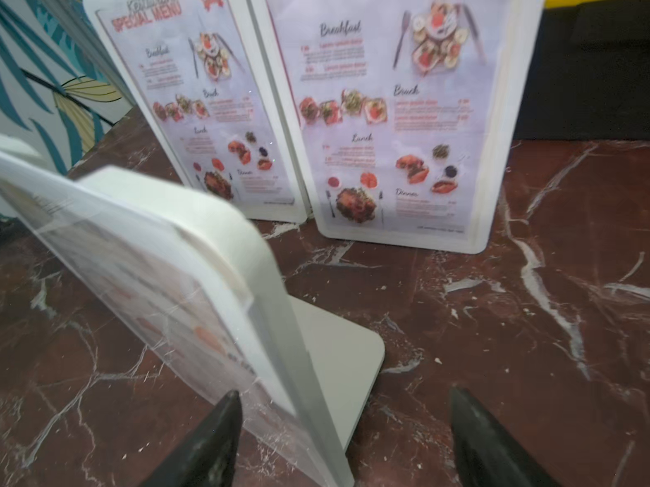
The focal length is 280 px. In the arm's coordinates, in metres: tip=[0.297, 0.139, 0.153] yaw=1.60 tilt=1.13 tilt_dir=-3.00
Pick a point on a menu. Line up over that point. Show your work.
Menu: pixel (391, 66)
Going straight down, the gripper lands at: (388, 441)
Error right in the picture ≈ 0.033 m
Error up in the picture ≈ 0.180 m
Picture right, in the arm's axes = (cos(yaw), sin(yaw)) = (cos(1.60), sin(1.60)) = (-0.029, 1.000)
Picture up, in the arm's axes = (-sin(yaw), cos(yaw)) = (-1.000, -0.029)
Move = error right × picture right + error up × picture up = 0.033 × (-0.029, 1.000) + 0.180 × (-1.000, -0.029) = (-0.181, 0.028) m
Goal = tip + move = (0.297, 0.139) + (-0.181, 0.028) = (0.116, 0.167) m
Length of the move = √((-0.181)² + 0.028²) = 0.183 m
Lined up before the move (within 0.02 m)? 0.183 ≥ 0.02, so no
